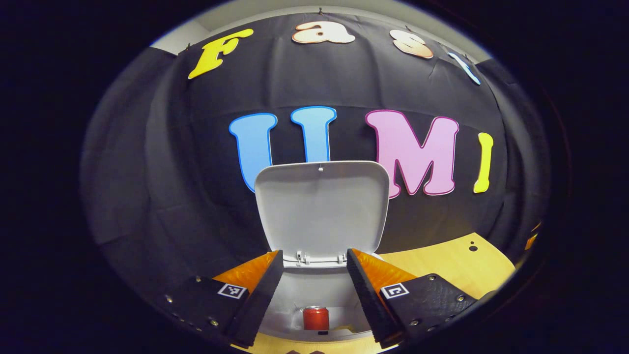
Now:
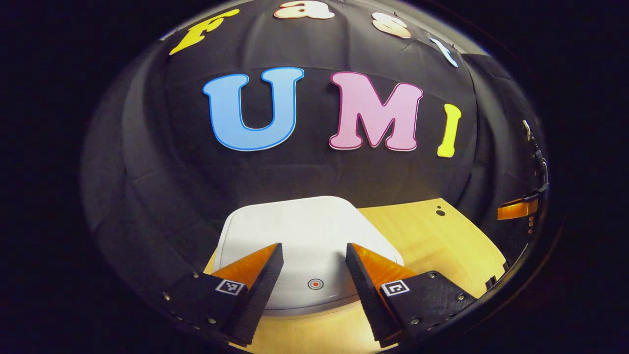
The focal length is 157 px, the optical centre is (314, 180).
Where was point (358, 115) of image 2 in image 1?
[396, 161]
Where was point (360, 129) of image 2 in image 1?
[398, 176]
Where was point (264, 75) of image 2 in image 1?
[294, 116]
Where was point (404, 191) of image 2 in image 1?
[439, 233]
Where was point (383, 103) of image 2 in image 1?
[421, 144]
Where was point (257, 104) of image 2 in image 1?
[288, 149]
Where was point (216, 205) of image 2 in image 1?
[244, 243]
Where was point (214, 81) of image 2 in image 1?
[240, 119]
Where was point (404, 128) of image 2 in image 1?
[442, 170]
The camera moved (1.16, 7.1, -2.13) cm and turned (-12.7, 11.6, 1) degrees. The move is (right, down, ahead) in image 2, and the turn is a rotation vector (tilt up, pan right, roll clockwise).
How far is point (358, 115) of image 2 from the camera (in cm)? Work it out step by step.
Match in image 1: (396, 161)
Lens distortion: too large to triangulate
Depth by eye ≈ 46.3 cm
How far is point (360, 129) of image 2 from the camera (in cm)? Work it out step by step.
Match in image 1: (398, 176)
Lens distortion: too large to triangulate
Depth by eye ≈ 48.9 cm
